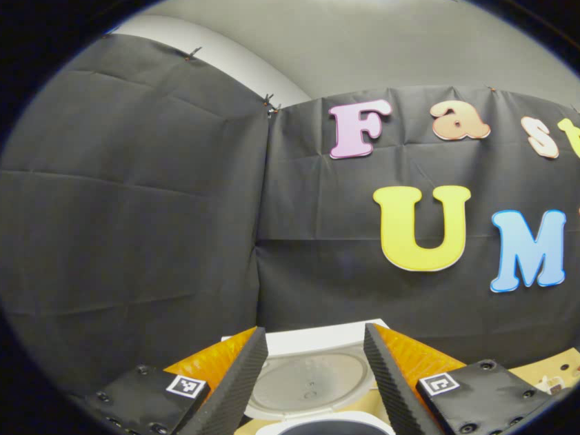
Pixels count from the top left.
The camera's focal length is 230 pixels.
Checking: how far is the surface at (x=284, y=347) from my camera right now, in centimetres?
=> 23 centimetres.
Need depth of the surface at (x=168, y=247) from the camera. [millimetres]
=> 674 millimetres.
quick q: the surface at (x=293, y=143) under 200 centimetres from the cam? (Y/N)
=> Y.
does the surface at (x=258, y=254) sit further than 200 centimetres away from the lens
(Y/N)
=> N.
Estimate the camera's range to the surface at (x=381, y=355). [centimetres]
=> 9 centimetres.
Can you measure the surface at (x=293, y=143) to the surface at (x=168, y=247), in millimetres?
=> 825 millimetres.
